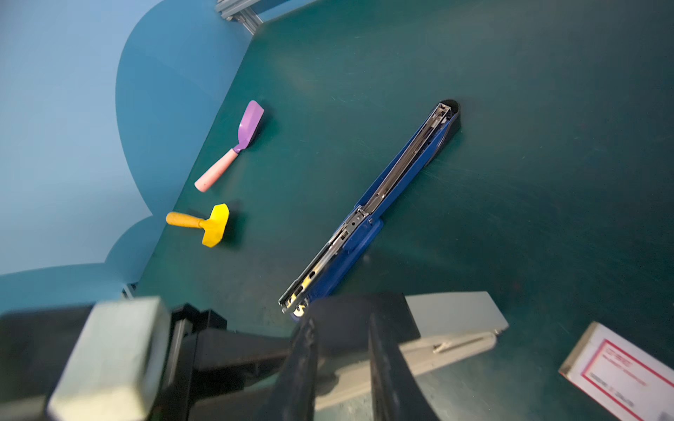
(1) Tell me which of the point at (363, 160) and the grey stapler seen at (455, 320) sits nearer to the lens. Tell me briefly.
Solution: Pretty sure it's the grey stapler seen at (455, 320).
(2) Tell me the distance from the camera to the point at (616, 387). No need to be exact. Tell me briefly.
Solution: The depth is 0.14 m.
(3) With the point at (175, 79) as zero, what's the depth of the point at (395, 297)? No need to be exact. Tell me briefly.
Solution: Approximately -0.44 m.
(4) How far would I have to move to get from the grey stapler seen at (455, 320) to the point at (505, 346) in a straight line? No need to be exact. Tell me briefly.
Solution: It comes to 0.07 m.
